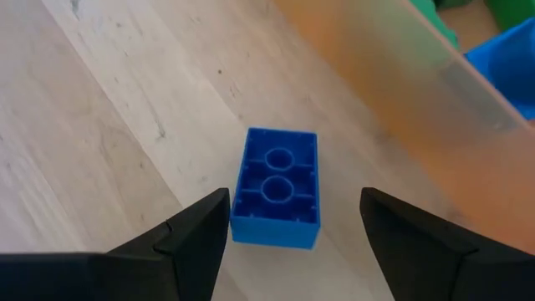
How far apart are the fingertips and the single blue brick seen at (276, 188) in inches? Number only.
0.4
